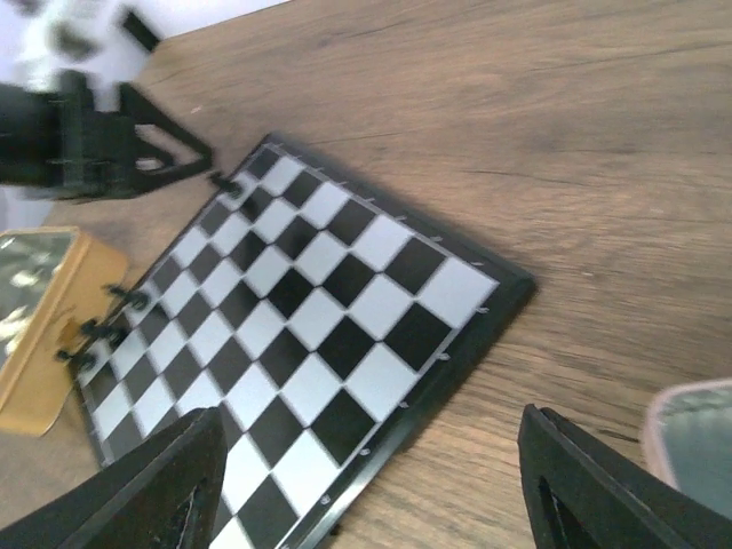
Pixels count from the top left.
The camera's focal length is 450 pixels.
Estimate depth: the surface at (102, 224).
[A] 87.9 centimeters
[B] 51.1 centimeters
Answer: [B]
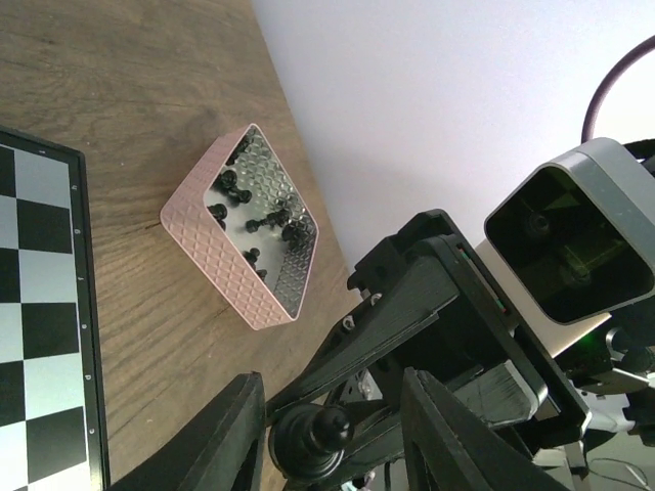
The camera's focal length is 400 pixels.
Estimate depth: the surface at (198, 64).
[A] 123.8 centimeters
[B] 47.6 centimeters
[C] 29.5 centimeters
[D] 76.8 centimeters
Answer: [B]
